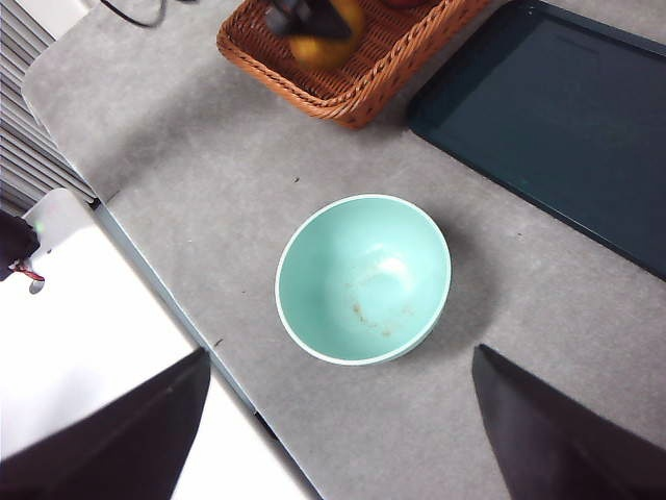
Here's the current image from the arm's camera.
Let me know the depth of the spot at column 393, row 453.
around 12.1 inches
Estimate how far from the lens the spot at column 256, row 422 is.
around 13.7 inches
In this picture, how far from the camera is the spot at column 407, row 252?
around 13.6 inches
